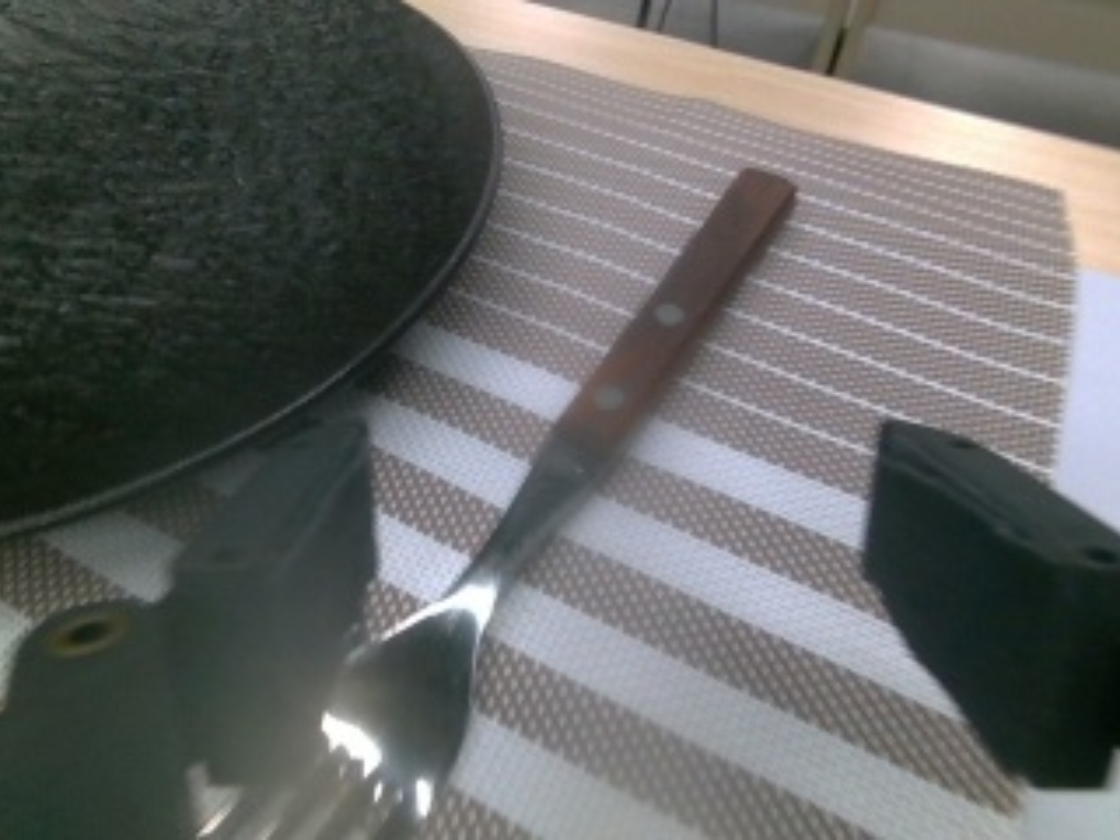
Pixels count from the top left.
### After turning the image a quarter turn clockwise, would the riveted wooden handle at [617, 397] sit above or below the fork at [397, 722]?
below

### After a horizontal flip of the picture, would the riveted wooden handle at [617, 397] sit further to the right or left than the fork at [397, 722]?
left

